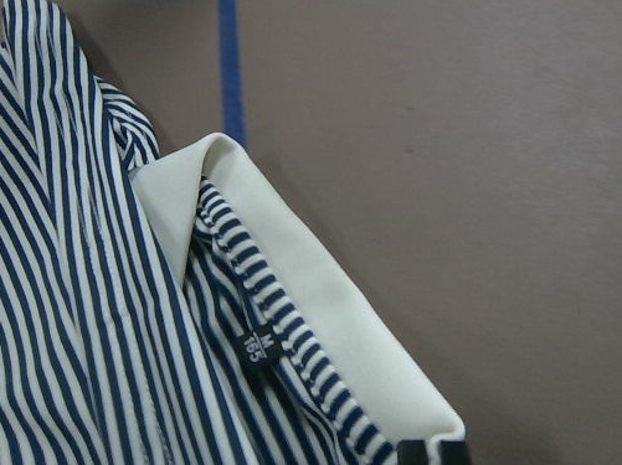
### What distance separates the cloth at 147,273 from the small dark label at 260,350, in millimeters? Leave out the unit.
56

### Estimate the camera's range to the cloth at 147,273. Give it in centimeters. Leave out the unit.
21

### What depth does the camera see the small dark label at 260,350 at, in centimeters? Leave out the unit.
19

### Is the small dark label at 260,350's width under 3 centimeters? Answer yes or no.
yes

